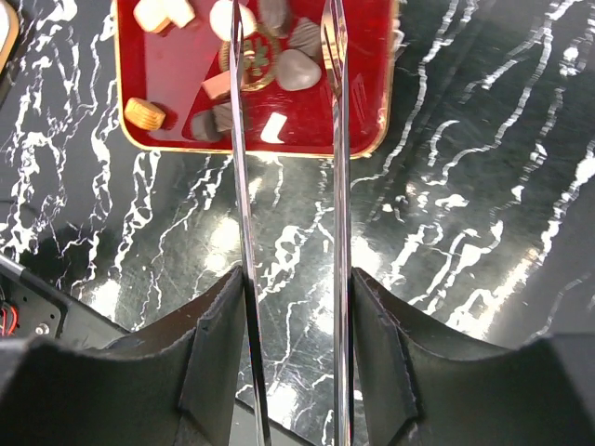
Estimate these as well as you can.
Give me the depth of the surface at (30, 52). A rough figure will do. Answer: 36 cm.
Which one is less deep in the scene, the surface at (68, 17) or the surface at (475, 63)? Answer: The surface at (475, 63).
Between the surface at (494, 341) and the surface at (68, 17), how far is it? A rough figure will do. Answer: 50 cm.
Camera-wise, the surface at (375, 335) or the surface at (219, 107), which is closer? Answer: The surface at (375, 335).
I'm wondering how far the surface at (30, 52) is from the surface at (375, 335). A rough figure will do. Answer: 45 cm.
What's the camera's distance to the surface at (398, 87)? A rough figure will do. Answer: 29 cm.
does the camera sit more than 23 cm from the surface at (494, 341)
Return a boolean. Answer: True
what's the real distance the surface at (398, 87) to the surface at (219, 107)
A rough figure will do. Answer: 15 cm.
